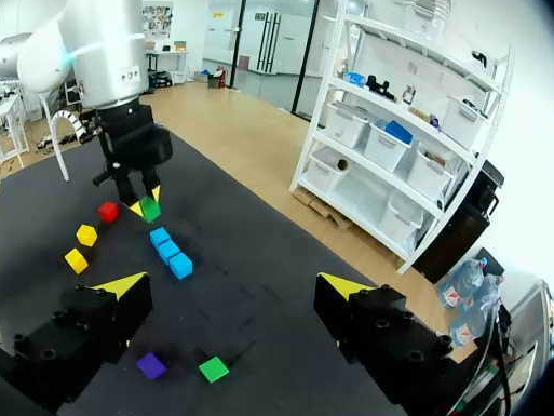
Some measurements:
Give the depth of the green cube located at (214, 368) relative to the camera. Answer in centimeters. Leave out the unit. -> 24.7
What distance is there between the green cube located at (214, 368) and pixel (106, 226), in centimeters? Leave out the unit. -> 35.9
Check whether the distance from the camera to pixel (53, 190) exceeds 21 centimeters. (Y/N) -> Y
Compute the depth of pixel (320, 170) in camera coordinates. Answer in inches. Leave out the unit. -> 65.8
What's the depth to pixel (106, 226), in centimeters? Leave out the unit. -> 38.3
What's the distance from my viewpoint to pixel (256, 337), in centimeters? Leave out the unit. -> 32.5
